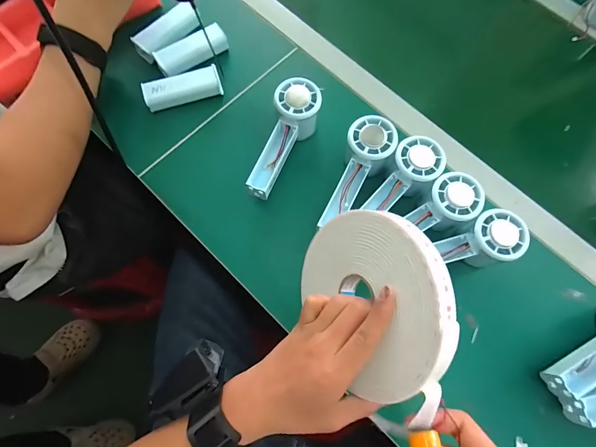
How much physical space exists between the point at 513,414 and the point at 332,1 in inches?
50.41

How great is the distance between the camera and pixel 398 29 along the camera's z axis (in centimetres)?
111.7

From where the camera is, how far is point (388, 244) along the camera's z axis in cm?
25.2

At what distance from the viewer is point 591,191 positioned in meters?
0.788

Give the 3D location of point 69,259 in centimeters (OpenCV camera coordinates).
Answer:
(-36.4, 5.7, 51.7)

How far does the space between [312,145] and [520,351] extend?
35.1 centimetres

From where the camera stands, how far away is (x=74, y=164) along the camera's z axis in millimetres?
387

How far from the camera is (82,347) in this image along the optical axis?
100.9 centimetres

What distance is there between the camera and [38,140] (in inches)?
13.51

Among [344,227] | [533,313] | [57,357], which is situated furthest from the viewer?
[57,357]

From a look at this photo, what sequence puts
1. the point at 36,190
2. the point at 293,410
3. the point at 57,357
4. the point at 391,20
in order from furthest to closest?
the point at 391,20 → the point at 57,357 → the point at 36,190 → the point at 293,410

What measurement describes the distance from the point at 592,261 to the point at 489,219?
0.559 ft

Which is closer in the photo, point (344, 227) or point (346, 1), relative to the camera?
point (344, 227)

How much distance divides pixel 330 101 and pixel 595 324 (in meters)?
0.421

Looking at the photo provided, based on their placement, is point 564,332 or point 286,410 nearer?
point 286,410

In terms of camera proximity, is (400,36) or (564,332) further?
(400,36)

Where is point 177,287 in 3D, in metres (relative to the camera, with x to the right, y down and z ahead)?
(-0.201, 0.107, 0.541)

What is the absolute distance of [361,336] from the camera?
24.3cm

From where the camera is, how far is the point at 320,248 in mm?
320

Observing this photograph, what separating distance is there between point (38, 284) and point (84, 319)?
0.597 metres

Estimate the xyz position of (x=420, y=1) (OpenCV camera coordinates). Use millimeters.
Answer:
(391, -706, 1033)

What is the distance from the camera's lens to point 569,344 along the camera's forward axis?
364mm

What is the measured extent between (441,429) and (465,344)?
16.0cm
